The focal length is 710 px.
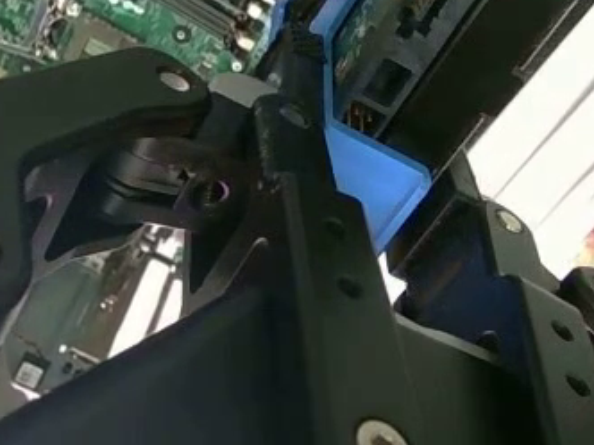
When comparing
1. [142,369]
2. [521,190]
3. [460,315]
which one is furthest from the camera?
[521,190]

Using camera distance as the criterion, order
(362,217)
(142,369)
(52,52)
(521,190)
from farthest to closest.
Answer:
1. (521,190)
2. (52,52)
3. (362,217)
4. (142,369)

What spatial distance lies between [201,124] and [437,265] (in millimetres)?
49

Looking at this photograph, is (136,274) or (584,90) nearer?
(584,90)

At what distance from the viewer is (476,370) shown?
0.290 ft

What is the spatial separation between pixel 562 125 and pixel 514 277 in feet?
1.281

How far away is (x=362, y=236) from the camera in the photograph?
3.51 inches

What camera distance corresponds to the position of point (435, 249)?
131mm

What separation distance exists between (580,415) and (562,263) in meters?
0.472

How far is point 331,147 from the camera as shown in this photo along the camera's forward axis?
0.383ft

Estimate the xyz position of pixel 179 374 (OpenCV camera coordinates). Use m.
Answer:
(-0.011, 0.015, 0.071)

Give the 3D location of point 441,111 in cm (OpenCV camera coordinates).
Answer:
(2.5, -1.9, 12.2)

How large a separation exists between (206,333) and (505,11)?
7.1 cm

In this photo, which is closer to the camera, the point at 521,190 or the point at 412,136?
the point at 412,136

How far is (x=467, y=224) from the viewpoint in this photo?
125 mm

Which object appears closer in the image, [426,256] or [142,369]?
[142,369]

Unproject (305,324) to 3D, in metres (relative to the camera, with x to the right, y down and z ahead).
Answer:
(0.001, 0.010, 0.073)

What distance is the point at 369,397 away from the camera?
69mm

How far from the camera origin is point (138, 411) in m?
0.066

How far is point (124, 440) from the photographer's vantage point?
0.207 ft

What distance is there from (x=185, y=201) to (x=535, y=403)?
56 mm

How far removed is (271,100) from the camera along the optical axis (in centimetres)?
11.4
